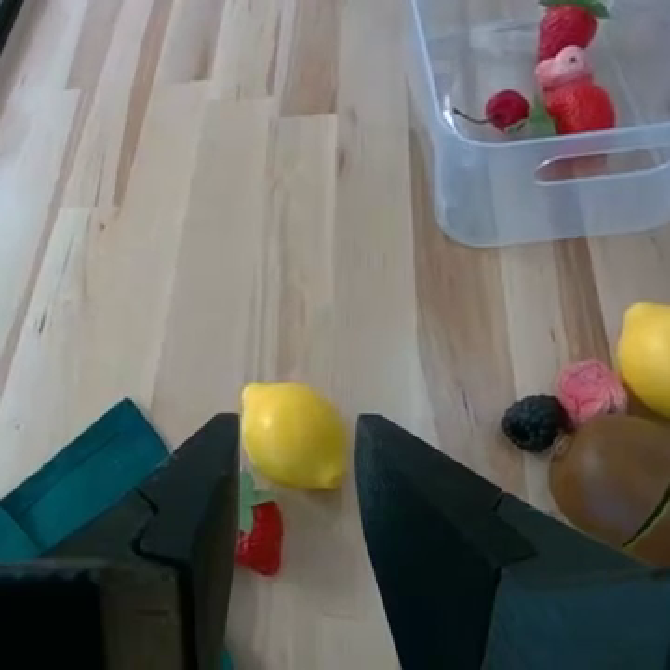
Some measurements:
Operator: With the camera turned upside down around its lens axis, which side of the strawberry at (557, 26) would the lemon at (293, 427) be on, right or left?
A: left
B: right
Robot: B: right
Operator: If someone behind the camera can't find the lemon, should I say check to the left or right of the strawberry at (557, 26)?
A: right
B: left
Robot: B: left
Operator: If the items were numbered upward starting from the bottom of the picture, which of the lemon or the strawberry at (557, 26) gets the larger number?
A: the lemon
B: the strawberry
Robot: B: the strawberry
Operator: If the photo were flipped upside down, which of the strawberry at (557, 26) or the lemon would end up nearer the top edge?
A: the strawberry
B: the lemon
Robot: B: the lemon
